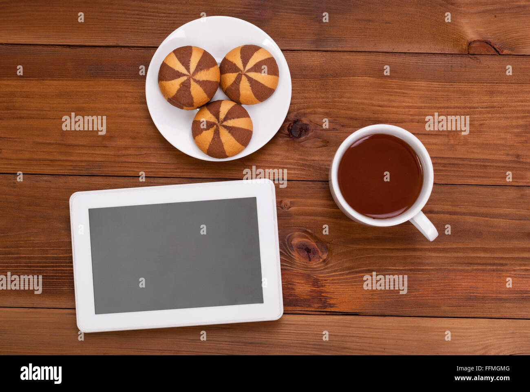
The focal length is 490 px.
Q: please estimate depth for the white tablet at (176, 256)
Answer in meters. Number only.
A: 0.463
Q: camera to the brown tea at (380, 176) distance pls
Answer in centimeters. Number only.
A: 43.3
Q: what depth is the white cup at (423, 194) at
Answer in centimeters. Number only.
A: 42.3
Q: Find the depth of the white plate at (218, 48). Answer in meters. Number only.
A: 0.457
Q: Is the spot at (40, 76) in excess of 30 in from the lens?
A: no
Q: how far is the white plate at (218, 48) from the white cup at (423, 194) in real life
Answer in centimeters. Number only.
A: 22.7
